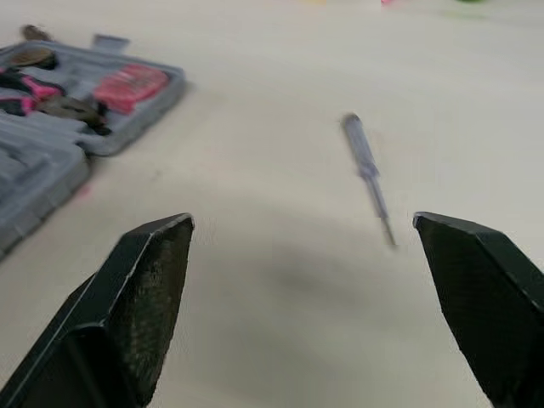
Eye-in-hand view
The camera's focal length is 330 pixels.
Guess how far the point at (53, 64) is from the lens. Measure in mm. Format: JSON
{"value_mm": 339}

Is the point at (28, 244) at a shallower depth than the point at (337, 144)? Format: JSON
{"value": true}

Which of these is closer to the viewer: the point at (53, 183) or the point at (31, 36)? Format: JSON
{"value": "point at (53, 183)"}

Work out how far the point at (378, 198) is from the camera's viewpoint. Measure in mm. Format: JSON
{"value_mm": 225}

